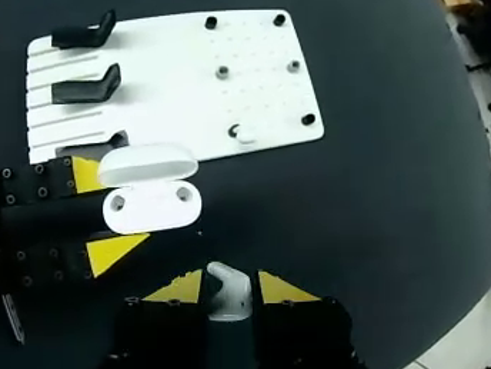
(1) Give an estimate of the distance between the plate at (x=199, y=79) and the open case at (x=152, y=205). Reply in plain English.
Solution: The 3D distance between the plate at (x=199, y=79) and the open case at (x=152, y=205) comes to 178 mm.
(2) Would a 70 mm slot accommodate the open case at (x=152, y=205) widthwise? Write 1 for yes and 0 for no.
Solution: 1
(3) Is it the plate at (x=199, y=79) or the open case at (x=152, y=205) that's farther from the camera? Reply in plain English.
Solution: Measured from the camera, the farther of the plate at (x=199, y=79) and the open case at (x=152, y=205) is the plate.
